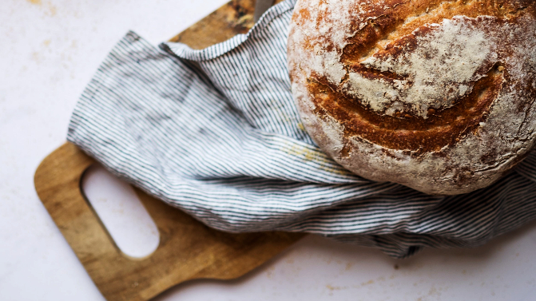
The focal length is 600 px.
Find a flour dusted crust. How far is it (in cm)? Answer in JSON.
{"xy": [422, 59], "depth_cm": 38.7}
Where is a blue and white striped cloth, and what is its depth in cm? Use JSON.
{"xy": [294, 185], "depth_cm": 46.9}
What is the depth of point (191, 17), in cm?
52.7
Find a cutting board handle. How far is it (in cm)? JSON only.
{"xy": [172, 239], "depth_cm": 51.8}
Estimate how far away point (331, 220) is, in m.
0.48
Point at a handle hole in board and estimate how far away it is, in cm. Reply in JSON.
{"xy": [120, 212], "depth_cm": 53.6}
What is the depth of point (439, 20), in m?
0.39
